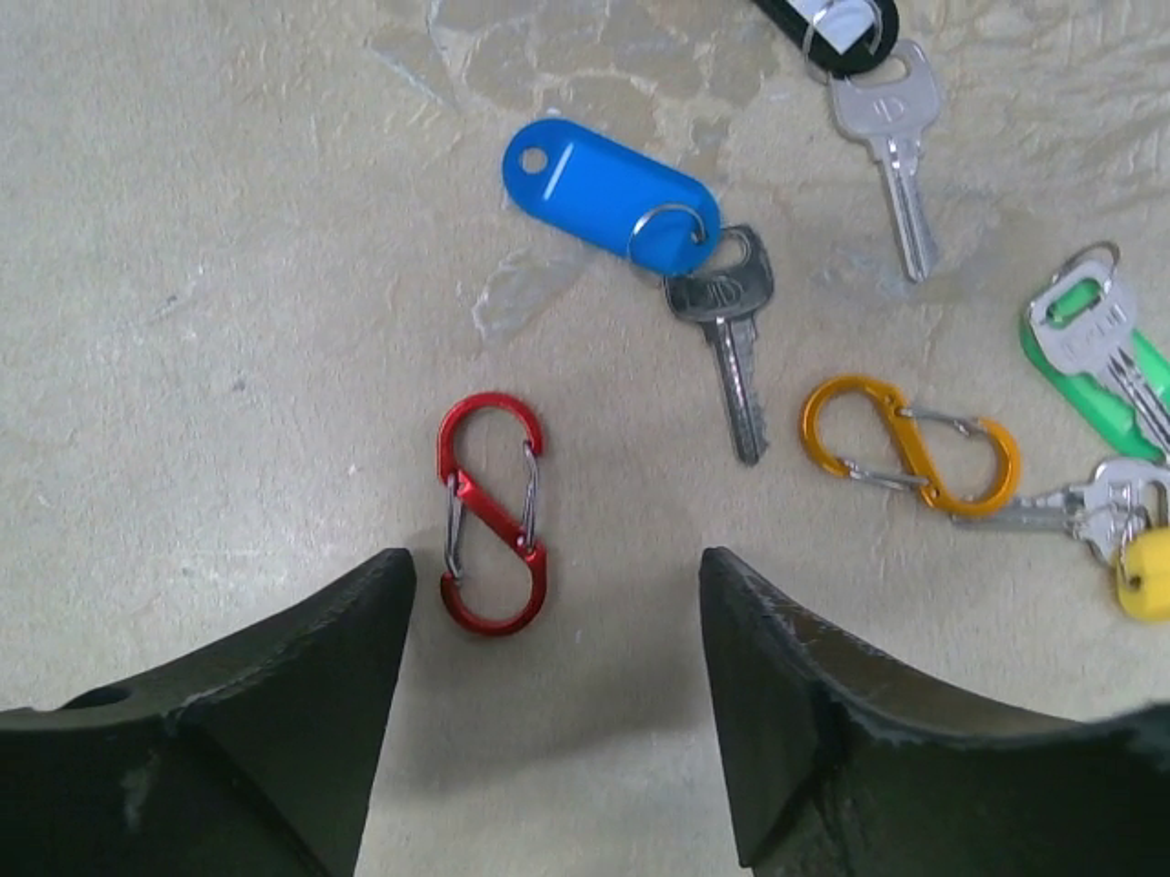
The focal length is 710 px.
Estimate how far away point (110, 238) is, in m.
0.147
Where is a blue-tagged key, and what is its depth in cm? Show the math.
Pixel: (571, 178)
Edge pixels: (507, 148), (716, 245)
Size in pixels = √((716 − 507)² + (245 − 148)²) = 230 px
Actual size ≈ 4.9 cm
Depth = focal length × actual size / size in pixels = 710 × 4.9 / 230 = 15.1 cm
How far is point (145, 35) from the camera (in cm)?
14.7
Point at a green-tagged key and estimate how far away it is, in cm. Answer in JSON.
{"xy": [1079, 337], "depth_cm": 15.9}
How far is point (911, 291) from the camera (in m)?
0.160
